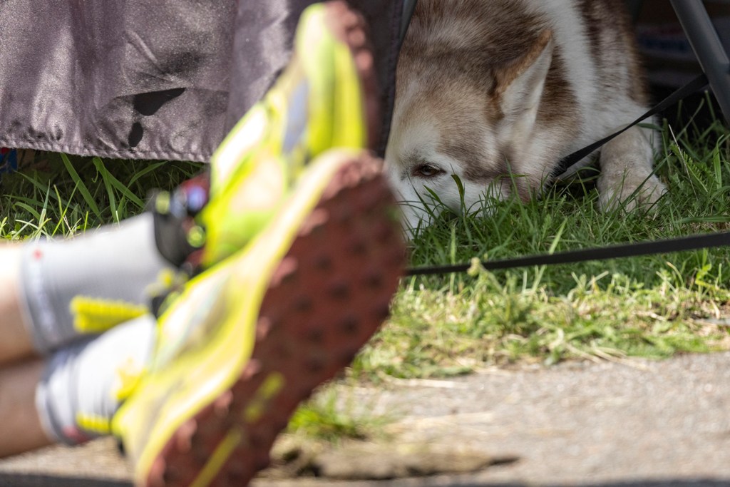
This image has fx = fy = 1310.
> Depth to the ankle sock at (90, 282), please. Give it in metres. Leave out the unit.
0.98
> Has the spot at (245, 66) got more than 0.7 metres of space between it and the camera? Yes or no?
yes
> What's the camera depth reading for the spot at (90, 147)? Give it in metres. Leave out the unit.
1.41
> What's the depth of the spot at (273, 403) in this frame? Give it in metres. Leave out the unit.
0.92
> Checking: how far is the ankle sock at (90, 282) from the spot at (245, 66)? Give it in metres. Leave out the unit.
0.38
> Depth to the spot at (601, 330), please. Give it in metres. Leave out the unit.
1.24
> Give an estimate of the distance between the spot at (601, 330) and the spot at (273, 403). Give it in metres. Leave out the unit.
0.43
